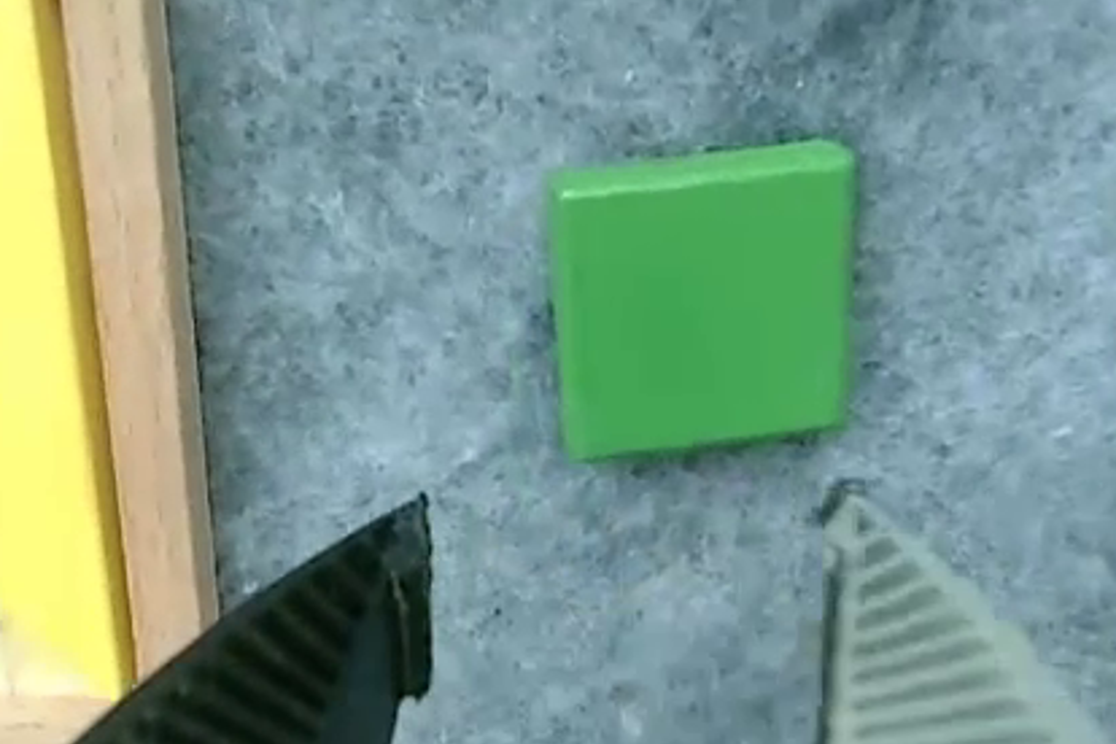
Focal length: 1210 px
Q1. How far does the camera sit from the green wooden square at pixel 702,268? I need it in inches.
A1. 5.7

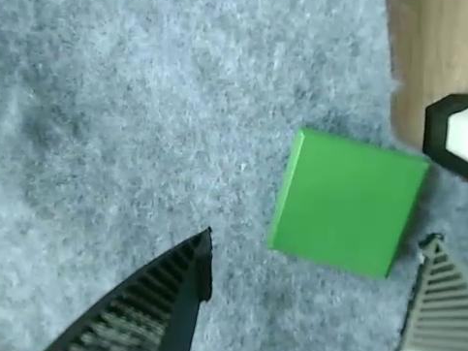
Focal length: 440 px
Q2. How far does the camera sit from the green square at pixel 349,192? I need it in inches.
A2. 4.6

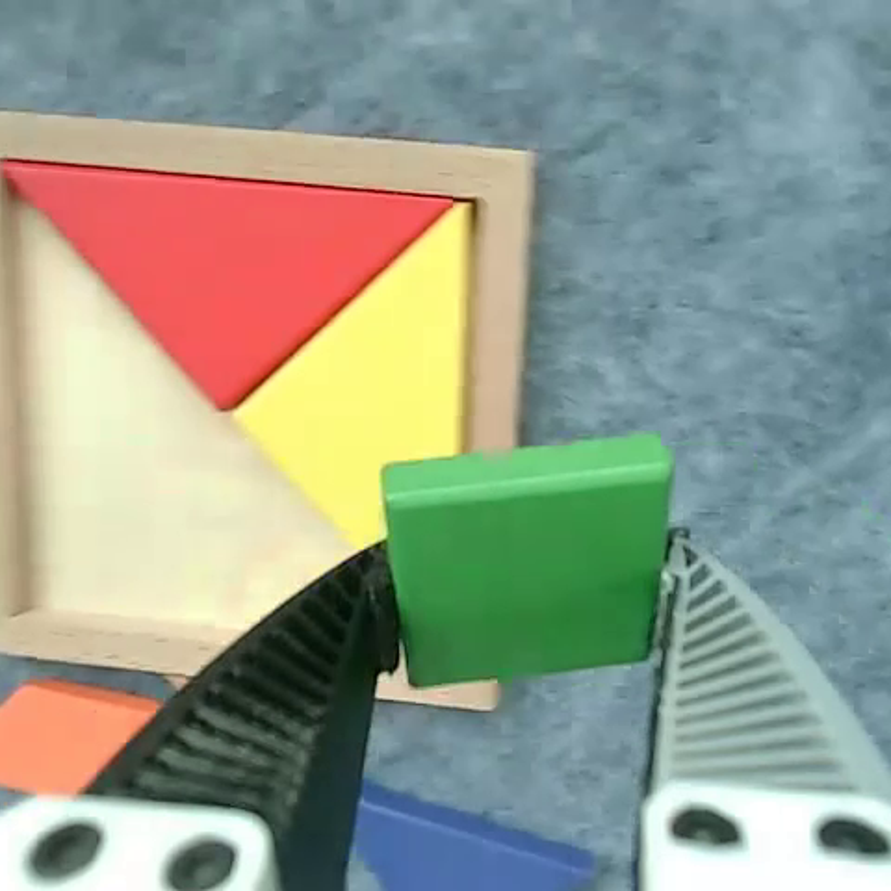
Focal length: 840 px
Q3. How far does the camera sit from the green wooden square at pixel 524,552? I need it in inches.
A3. 4.4

